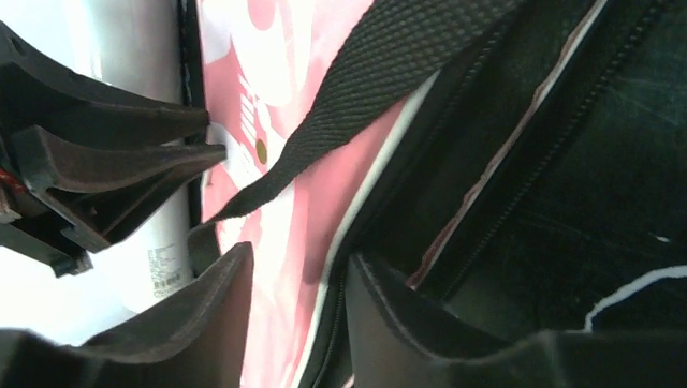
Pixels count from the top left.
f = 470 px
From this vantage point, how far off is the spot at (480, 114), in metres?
~0.108 m

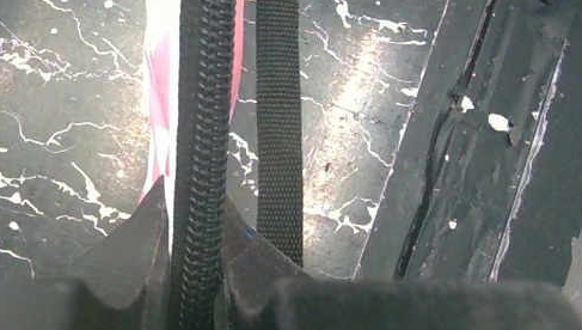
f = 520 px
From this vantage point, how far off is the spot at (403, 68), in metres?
~0.434 m

